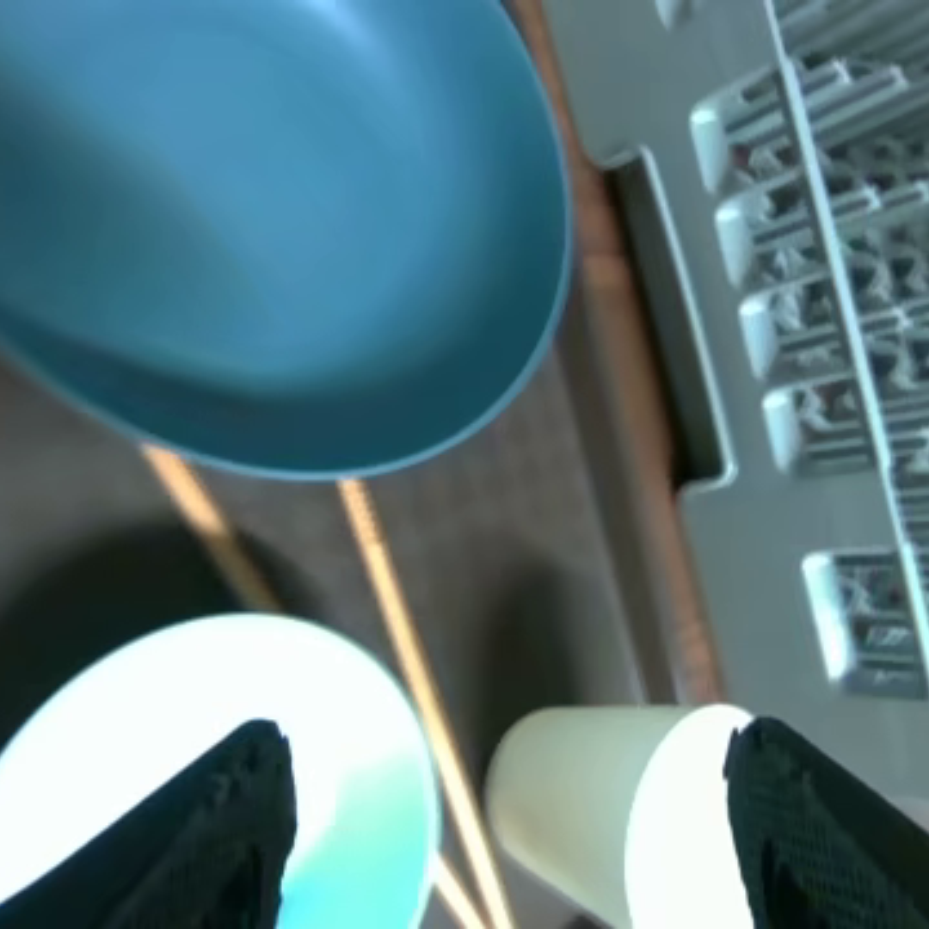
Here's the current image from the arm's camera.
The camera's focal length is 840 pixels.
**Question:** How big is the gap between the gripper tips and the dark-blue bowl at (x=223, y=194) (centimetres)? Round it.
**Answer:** 23 centimetres.

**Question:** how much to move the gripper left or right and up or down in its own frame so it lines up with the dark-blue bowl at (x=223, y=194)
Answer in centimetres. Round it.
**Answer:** Left: 9 centimetres / up: 3 centimetres.

